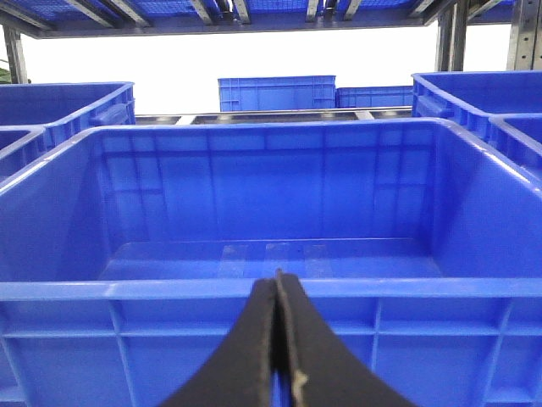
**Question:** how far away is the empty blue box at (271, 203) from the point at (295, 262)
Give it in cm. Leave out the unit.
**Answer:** 8.0

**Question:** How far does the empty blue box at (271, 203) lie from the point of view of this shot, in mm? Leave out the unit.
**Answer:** 535

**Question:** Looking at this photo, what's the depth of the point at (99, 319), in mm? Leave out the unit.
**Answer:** 223

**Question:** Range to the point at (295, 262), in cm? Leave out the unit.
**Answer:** 51.3

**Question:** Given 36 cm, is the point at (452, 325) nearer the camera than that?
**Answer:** Yes.

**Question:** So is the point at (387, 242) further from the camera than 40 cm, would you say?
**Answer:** Yes.

